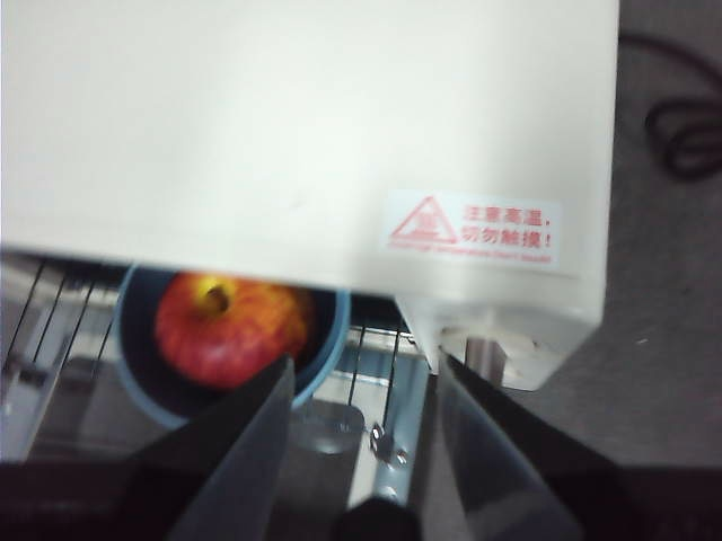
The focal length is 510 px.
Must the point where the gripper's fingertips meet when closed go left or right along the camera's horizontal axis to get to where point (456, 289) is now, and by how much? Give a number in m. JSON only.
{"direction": "right", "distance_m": 0.026}

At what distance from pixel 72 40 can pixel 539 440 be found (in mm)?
235

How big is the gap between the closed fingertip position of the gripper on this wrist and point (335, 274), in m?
0.04

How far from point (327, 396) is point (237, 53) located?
0.23 meters

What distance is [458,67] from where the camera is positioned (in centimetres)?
17.6

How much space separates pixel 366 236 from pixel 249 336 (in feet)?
0.33

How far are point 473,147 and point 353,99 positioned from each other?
46 millimetres

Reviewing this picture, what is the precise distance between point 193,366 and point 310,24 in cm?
15.8

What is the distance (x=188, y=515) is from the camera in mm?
71

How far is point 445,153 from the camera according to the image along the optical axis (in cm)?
16.6

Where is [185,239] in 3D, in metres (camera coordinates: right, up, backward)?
(-0.063, 0.010, -0.174)

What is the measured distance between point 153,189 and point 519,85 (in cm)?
13.1

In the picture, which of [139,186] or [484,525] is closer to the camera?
[484,525]

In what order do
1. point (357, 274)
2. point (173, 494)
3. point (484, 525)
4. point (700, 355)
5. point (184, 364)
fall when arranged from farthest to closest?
point (700, 355) → point (184, 364) → point (357, 274) → point (484, 525) → point (173, 494)

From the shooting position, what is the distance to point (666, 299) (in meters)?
0.34

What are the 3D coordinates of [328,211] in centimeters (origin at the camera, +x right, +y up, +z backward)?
(-1.4, 1.9, -16.7)

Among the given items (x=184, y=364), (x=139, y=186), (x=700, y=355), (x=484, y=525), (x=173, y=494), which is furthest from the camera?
(x=700, y=355)

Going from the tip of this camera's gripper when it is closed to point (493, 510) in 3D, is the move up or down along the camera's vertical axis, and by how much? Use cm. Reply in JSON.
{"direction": "down", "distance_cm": 1.9}

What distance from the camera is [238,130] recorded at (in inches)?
7.21

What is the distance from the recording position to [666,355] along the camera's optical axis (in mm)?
329

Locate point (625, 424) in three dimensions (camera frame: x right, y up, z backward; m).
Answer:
(0.160, -0.097, -0.320)

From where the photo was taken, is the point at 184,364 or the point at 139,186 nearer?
the point at 139,186

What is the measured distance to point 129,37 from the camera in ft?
0.68

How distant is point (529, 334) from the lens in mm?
175

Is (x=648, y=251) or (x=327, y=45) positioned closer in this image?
(x=327, y=45)

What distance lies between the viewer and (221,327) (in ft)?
0.78

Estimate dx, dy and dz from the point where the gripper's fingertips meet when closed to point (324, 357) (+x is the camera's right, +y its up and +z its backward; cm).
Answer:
(-2.2, -1.7, -11.1)
